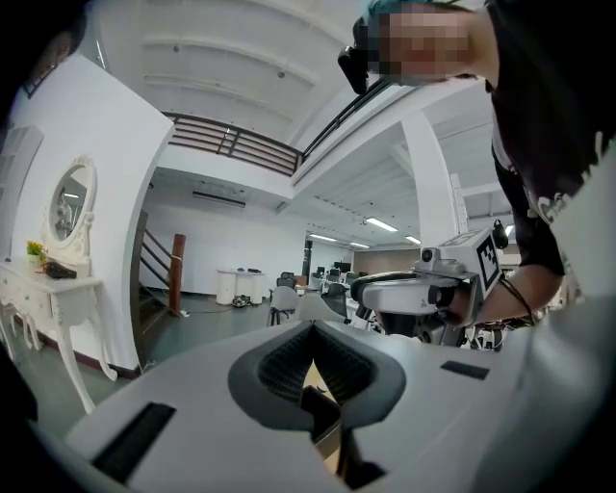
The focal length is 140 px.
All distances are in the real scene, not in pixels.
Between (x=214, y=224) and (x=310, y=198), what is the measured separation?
2.365 metres

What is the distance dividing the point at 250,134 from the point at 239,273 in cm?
310.4

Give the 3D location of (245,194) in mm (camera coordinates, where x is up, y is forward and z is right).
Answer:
(1217, 3171, -1503)

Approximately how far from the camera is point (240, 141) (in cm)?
244.8

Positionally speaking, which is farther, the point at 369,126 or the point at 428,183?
the point at 369,126

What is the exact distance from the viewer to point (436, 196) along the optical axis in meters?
0.705

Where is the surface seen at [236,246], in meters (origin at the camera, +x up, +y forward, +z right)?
(0.009, 3.361, -1.805)

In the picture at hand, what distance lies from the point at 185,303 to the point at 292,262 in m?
2.807

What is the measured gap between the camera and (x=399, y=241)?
213.63 inches

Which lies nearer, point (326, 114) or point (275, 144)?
point (275, 144)

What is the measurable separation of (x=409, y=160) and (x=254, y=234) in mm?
3531

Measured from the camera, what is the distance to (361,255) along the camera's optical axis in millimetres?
6771

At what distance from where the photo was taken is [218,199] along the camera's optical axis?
8.943ft

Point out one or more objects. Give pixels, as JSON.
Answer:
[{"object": "pen holder", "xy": [320, 410]}]

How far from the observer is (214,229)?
310.7 cm

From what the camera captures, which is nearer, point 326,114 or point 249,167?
point 249,167

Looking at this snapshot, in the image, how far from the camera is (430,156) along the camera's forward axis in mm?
726

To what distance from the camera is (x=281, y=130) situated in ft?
14.724
